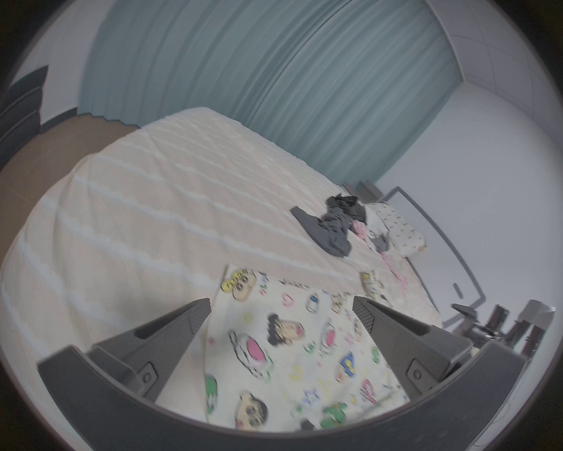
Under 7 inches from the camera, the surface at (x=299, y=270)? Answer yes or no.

No.

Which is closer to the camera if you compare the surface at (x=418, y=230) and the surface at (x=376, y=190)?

The surface at (x=418, y=230).

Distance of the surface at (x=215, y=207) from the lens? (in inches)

Approx. 10.7 inches.

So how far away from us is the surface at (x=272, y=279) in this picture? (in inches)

Approx. 9.0 inches.

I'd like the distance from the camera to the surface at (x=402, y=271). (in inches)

Approx. 32.0 inches.

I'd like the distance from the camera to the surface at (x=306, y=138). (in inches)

Approx. 49.8 inches.

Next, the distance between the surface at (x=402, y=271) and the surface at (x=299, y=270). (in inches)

Approx. 37.4 inches.

